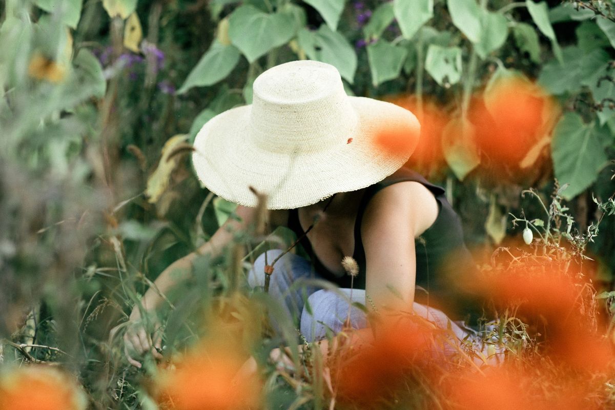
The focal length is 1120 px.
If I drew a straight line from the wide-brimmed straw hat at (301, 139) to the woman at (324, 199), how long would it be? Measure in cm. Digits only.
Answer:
12
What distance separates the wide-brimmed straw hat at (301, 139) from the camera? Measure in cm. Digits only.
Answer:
203
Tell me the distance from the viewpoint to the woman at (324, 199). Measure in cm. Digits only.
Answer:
205
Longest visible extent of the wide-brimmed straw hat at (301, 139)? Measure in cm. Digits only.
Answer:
41
